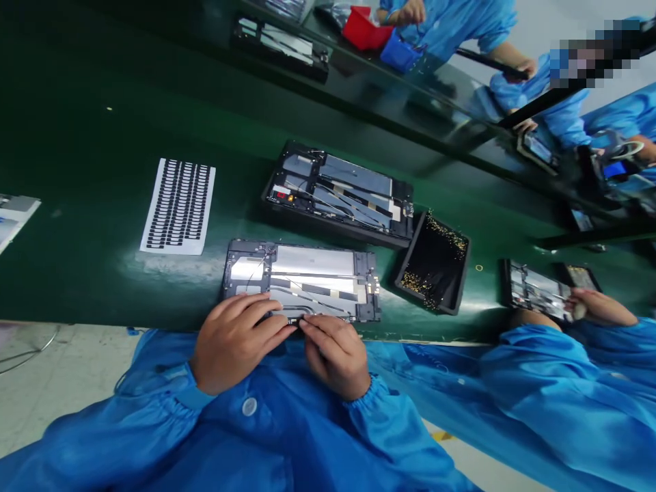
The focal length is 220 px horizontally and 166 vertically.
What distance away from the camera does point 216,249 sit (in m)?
0.295

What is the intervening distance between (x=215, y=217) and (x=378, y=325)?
0.352 meters

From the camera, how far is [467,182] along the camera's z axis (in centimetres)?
79.5

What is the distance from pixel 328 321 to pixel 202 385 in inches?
6.25

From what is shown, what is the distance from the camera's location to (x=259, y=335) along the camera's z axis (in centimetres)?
21.8

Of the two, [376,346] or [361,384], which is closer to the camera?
[361,384]

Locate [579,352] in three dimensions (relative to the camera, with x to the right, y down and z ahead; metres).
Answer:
(0.391, 0.224, 0.394)

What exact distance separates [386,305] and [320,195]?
0.279 metres

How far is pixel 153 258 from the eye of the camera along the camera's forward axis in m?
0.249

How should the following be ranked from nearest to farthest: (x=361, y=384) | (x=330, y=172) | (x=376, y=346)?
(x=361, y=384) → (x=330, y=172) → (x=376, y=346)

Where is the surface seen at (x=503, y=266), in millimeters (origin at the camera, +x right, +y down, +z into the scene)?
(432, 68, 606)

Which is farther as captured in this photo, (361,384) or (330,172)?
(330,172)

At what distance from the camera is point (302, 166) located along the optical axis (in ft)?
1.035

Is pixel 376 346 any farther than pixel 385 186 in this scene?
Yes

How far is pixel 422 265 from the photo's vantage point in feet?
1.504

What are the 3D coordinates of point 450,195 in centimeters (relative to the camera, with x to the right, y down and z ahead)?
(37.2, -21.0, 73.2)

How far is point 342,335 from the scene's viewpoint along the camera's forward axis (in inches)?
10.52

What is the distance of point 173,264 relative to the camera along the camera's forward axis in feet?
0.852

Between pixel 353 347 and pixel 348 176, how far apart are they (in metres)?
0.321

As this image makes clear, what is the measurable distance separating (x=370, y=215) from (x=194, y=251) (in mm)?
269

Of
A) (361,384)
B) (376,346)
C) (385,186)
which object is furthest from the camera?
(376,346)

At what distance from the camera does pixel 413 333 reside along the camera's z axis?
0.410 m

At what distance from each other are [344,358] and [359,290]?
5.20 inches
